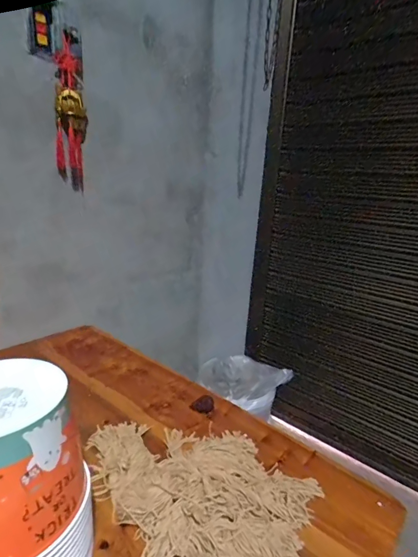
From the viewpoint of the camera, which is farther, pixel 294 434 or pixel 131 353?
pixel 294 434

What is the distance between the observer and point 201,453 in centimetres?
53.5

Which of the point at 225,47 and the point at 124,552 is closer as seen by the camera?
the point at 124,552

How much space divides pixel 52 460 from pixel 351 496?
425 mm

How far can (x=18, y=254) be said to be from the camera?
847 mm

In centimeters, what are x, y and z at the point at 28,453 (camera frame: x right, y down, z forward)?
(-15.7, 15.3, 30.6)

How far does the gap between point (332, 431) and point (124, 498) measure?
4.112ft

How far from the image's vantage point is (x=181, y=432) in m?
0.612

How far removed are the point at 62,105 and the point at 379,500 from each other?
974 millimetres

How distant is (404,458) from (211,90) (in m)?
1.537

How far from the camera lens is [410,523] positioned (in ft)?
3.775

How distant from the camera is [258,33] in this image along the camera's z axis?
1210 millimetres

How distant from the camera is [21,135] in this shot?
2.630 ft

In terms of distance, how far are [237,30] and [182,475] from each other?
1.387 metres

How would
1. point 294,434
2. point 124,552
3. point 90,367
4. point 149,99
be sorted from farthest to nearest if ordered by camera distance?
point 294,434 → point 149,99 → point 90,367 → point 124,552

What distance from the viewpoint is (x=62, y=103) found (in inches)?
31.89

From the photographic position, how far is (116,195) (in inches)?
40.71

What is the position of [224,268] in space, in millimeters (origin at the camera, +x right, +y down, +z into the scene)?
(65, -40, 1484)

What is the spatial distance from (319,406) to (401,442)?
12.28 inches

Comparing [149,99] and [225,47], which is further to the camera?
[225,47]

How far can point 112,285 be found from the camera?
1.085 meters

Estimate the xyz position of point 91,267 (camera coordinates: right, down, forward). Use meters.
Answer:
(-0.335, -0.030, 1.006)

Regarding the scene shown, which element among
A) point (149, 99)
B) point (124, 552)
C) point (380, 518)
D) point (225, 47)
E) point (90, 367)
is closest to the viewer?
point (124, 552)
